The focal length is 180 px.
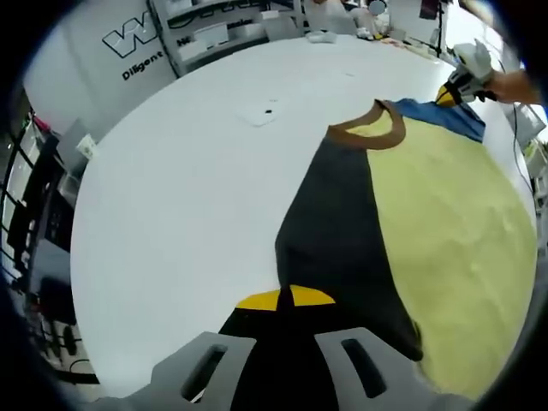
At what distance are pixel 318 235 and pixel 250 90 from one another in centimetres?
30.4

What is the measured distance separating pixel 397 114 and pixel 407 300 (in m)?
0.247

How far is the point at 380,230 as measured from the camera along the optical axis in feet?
0.427

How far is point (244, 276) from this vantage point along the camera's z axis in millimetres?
133

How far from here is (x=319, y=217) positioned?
0.147 meters

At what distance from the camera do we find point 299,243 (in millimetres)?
139

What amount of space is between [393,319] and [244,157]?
213 mm

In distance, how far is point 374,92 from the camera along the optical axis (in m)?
0.250

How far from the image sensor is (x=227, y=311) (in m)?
0.121

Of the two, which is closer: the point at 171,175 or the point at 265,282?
the point at 265,282

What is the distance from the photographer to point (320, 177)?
168mm

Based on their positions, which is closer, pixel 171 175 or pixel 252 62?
pixel 171 175

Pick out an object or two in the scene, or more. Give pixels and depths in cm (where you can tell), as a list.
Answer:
- wide white bench [188,189]: 18.8 cm
- shirt [446,213]
- brown collar [369,135]: 18.5 cm

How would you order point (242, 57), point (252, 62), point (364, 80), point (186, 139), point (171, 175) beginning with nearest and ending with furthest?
point (171, 175), point (186, 139), point (364, 80), point (252, 62), point (242, 57)

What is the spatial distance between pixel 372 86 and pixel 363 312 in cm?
37.5

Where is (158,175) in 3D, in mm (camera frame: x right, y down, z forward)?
(-166, -42, 214)

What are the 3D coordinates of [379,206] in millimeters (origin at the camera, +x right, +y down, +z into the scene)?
(89, 1, 141)

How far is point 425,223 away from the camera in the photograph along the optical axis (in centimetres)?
12.6
